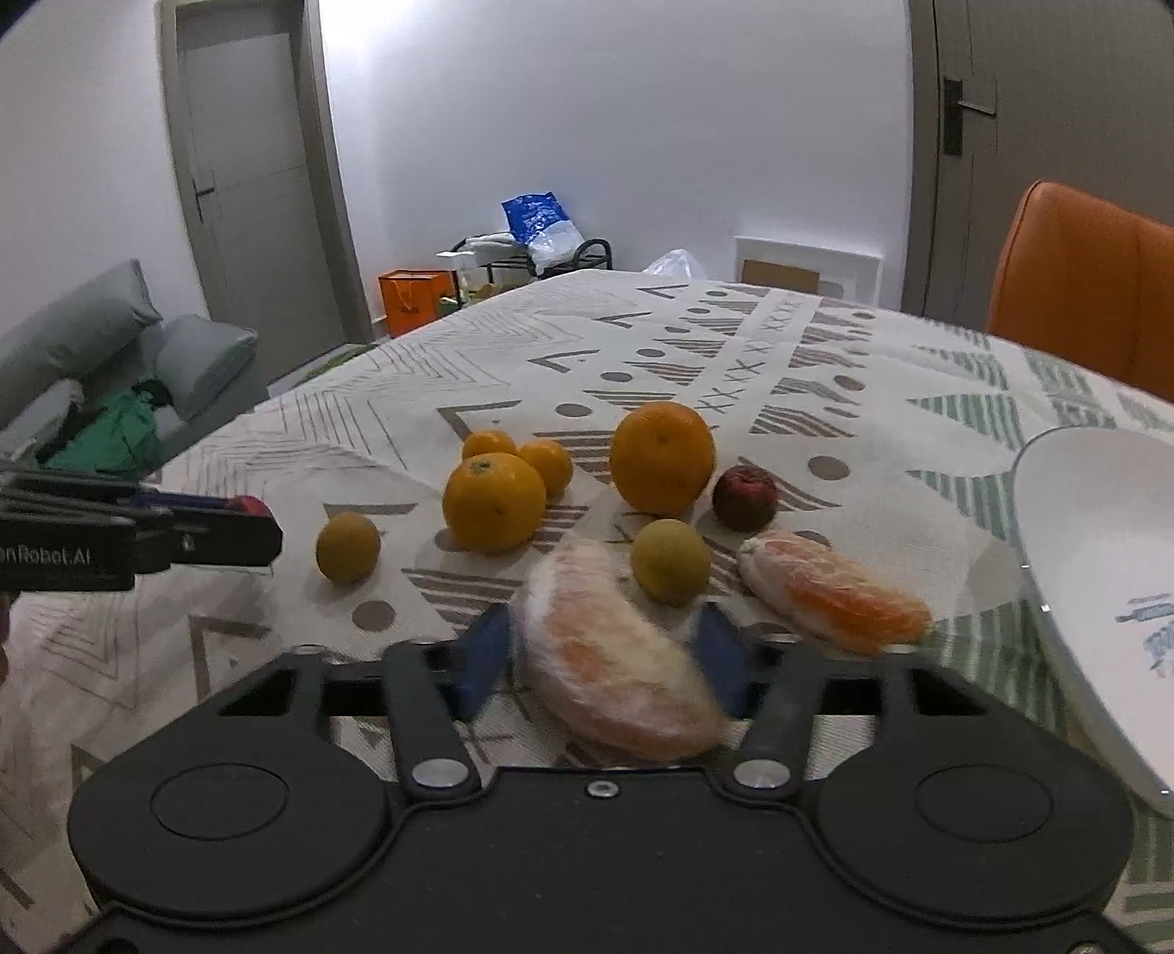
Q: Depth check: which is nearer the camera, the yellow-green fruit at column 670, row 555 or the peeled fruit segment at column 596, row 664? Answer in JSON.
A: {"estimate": "peeled fruit segment"}
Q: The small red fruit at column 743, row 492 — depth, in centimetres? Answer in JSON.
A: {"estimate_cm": 19.7}
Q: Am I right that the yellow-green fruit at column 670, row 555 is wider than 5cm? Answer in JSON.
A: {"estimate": false}
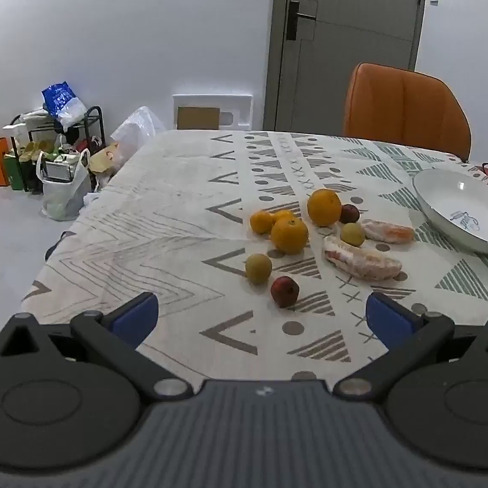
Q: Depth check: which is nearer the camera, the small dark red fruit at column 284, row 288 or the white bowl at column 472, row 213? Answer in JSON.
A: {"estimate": "small dark red fruit"}
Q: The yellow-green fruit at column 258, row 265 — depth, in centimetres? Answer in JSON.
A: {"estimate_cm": 27.9}
